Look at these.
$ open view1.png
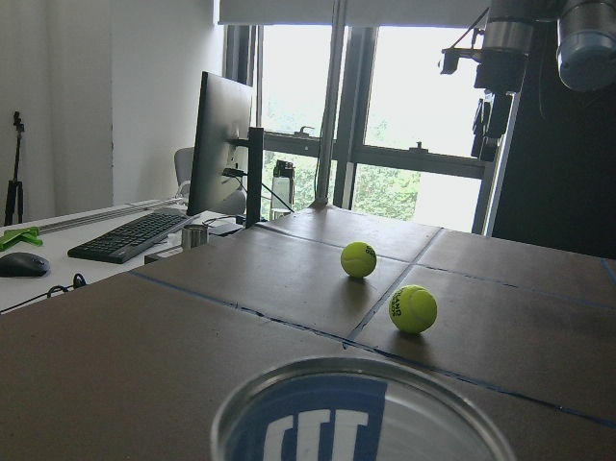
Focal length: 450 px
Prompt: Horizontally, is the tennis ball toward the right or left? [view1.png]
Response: Right.

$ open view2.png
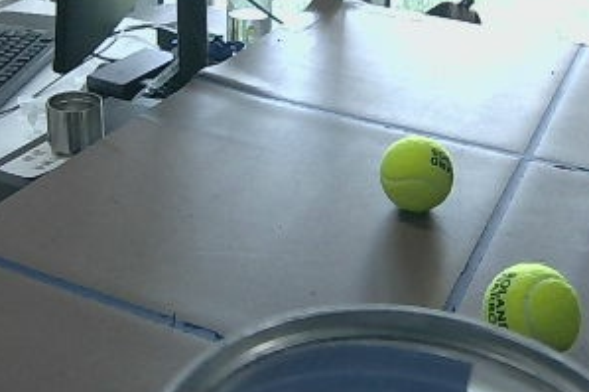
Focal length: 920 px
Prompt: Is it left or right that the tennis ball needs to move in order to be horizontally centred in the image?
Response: Left.

